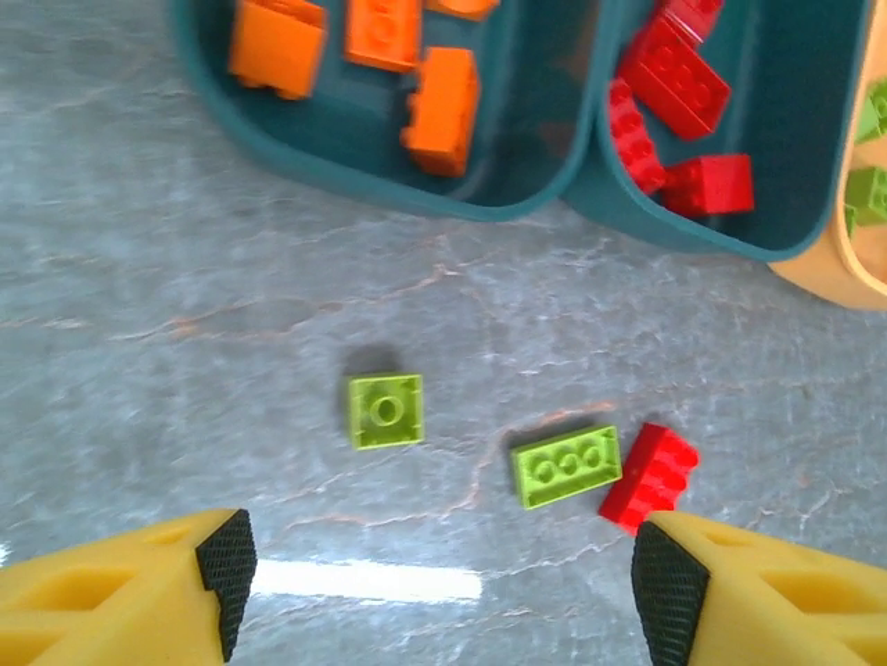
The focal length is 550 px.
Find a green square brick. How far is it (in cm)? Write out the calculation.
Pixel: (385, 411)
Opposite edges: (383, 372), (385, 446)
Apparent span = √((385 − 383)² + (446 − 372)²) = 74 px
Actual span ≈ 3.4 cm
Depth = focal length × actual span / apparent span = 550 × 3.4 / 74 = 25.3 cm
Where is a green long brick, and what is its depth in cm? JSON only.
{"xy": [566, 466], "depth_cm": 30.5}
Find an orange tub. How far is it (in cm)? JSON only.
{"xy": [855, 286], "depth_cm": 32.4}
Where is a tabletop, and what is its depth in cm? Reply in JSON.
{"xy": [167, 361], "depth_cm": 23.3}
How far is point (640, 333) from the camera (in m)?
0.33
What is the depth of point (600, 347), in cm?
32.0
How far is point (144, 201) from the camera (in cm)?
22.8
